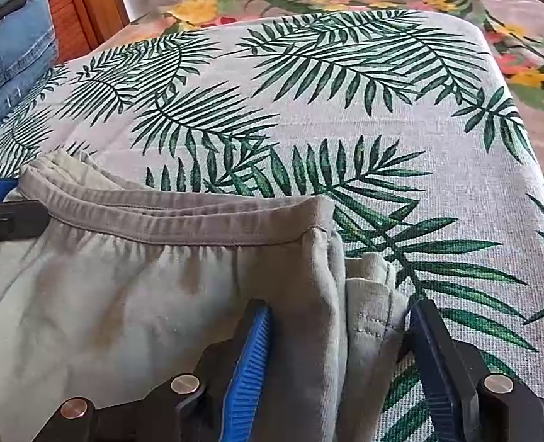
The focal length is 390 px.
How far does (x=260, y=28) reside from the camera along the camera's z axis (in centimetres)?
32.6

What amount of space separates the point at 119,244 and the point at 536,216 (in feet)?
0.577

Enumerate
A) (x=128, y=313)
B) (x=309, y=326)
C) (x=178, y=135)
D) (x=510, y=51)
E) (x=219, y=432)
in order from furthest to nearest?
1. (x=510, y=51)
2. (x=178, y=135)
3. (x=128, y=313)
4. (x=309, y=326)
5. (x=219, y=432)

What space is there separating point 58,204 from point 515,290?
206 mm

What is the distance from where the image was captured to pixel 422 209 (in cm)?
15.2

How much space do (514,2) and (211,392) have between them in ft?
4.339

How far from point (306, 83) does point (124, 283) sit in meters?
0.166

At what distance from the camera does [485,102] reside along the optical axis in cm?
19.4

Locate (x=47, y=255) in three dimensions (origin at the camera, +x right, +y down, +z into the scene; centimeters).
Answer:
(-10.9, 1.6, 16.5)

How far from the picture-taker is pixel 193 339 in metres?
0.127

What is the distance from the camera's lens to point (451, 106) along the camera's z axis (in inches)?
7.78

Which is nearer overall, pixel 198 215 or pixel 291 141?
pixel 198 215

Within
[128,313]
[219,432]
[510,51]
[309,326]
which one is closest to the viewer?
[219,432]

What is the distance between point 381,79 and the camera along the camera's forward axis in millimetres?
228

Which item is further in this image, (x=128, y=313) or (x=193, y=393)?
(x=128, y=313)

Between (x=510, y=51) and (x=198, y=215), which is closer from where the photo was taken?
(x=198, y=215)

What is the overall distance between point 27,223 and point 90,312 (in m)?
0.066

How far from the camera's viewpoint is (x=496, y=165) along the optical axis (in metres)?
0.159

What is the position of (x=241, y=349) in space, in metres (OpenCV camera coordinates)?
(-0.008, 0.031, 0.093)

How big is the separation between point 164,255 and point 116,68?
0.273m

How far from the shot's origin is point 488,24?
804 mm

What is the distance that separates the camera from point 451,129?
0.184 m

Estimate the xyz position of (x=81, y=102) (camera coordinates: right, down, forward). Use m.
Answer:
(-0.174, -0.102, 0.309)
